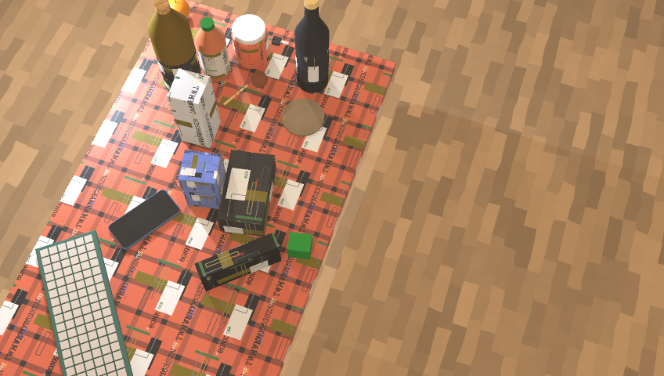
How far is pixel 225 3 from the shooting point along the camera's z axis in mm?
2883

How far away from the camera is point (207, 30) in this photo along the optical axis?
1.676 meters

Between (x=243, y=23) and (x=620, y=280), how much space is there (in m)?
1.478

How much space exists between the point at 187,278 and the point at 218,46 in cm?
52.1

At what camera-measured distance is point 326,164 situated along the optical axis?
5.712 ft

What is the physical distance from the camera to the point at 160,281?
161.7 cm

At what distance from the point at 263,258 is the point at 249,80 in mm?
479

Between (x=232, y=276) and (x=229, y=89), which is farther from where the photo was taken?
(x=229, y=89)

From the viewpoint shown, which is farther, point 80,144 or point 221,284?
point 80,144

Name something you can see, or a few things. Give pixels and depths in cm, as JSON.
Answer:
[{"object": "keyboard", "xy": [82, 308], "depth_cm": 157.3}, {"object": "block", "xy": [300, 245], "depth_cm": 160.8}]

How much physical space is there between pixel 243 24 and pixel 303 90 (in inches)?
8.17

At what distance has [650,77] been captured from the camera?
2772 millimetres

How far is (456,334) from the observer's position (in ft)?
7.747

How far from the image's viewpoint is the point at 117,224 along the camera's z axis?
1.662 metres

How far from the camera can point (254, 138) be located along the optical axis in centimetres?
176.6

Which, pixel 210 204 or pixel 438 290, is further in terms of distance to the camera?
pixel 438 290

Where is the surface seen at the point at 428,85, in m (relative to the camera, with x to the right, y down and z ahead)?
(0.347, -0.367, 2.742)

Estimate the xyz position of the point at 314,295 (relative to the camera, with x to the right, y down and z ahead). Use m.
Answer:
(-0.056, 0.339, 2.406)
